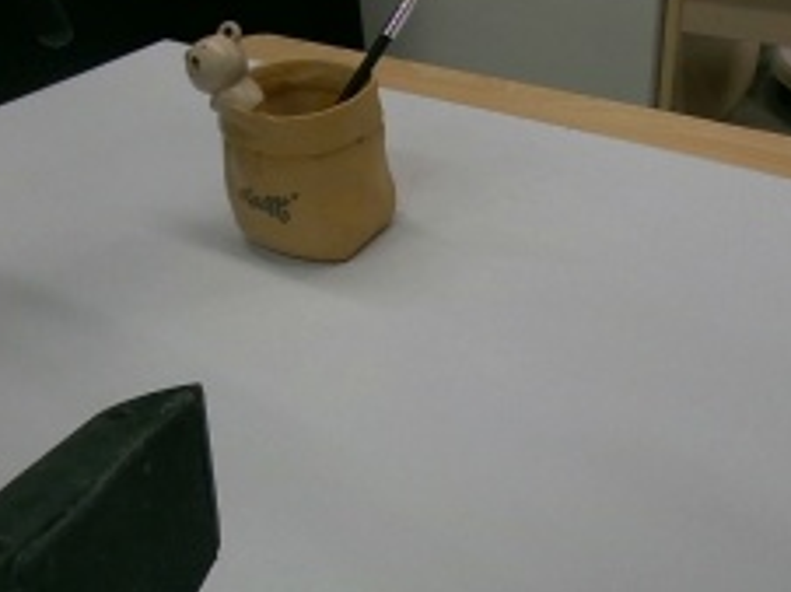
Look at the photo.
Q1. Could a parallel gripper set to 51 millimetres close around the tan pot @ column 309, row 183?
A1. No.

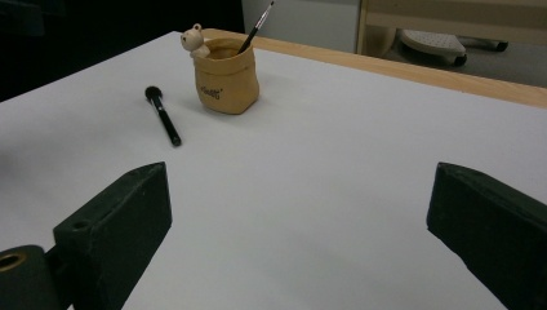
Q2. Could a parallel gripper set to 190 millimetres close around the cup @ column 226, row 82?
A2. Yes.

